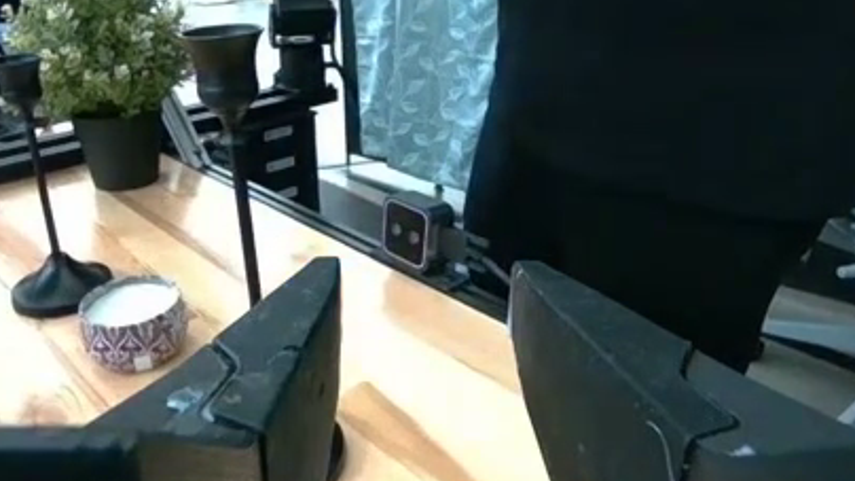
How far would the fingers have to move in a straight line to touch the black candle stick holder near <49, 293>, in millimeters? Format: JSON
Answer: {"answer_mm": 441}
